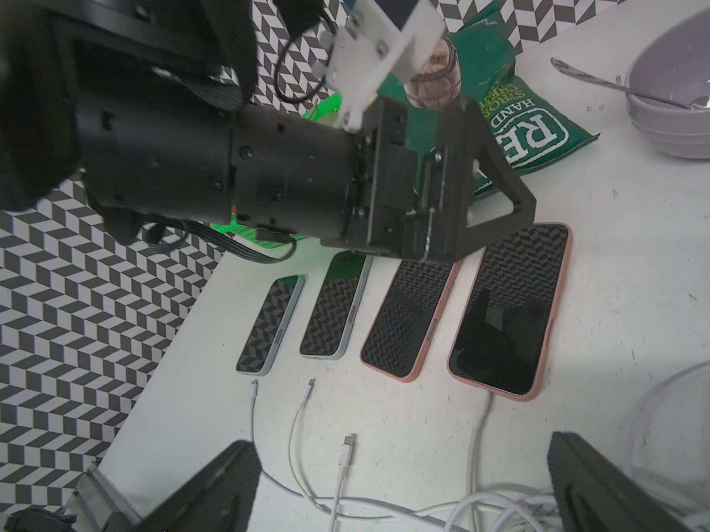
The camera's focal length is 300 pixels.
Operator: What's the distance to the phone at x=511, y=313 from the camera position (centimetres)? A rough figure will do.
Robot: I'd say 23 cm.
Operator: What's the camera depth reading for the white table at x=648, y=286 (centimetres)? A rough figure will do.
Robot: Somewhere near 19 cm.
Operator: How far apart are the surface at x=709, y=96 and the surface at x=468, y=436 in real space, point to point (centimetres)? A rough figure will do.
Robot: ~31 cm
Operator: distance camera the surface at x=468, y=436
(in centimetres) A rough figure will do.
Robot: Around 21 cm.
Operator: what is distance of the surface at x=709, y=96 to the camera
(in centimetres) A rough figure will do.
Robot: 22 cm from the camera.
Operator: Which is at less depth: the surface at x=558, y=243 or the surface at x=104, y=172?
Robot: The surface at x=104, y=172 is closer.
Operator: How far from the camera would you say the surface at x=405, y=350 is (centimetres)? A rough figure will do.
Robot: About 27 cm from the camera.
